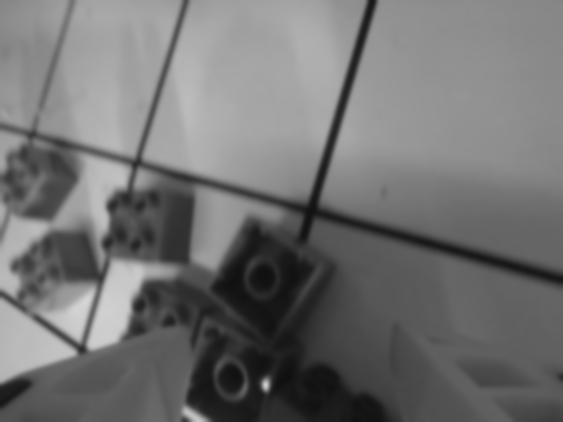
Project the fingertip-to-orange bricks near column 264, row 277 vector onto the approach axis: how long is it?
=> Approximately 3.1 cm
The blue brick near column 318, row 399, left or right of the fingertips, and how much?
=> 0.9 cm to the right
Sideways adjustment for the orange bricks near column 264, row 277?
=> 0.8 cm to the left
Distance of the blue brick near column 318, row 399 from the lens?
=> Approximately 10.2 cm
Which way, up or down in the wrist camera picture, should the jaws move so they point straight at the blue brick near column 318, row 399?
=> Down
